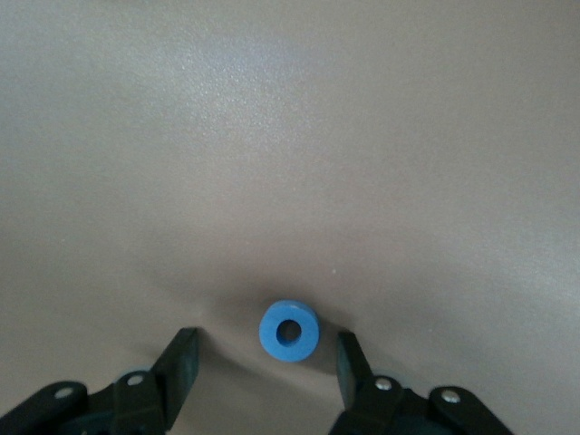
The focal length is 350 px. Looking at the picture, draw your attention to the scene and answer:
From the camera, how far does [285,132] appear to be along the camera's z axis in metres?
0.147

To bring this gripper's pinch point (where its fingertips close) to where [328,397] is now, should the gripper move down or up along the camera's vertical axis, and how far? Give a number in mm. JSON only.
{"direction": "down", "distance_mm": 19}

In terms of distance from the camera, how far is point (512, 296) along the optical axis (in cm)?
14.6

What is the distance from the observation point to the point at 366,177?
0.146m

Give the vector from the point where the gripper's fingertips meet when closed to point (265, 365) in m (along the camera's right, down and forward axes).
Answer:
(-0.001, 0.005, -0.010)

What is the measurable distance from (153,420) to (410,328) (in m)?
0.105

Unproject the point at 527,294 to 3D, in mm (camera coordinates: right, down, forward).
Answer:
(99, 32, 146)

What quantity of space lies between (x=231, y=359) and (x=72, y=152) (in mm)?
115

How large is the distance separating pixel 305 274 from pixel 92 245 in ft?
0.313

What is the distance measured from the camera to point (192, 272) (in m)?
0.153

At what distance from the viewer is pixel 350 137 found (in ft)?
0.478

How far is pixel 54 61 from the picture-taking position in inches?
5.93

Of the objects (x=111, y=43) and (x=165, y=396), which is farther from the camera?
(x=111, y=43)

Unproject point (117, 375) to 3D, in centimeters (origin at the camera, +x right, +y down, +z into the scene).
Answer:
(-8.0, 7.2, 15.9)

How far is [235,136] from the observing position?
148 millimetres

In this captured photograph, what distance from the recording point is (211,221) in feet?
0.496

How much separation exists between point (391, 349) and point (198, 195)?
106 mm

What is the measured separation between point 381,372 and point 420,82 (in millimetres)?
124

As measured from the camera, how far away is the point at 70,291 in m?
0.157

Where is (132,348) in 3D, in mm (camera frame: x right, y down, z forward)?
(-72, 58, 157)

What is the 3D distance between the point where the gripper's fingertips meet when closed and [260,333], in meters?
0.022

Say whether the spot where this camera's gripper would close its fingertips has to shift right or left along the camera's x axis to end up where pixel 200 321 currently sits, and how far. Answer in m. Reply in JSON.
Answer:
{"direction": "left", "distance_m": 0.030}

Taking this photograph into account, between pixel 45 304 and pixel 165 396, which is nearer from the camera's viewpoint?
pixel 165 396

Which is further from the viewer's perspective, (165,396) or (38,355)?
(38,355)

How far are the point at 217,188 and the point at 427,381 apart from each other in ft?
0.404
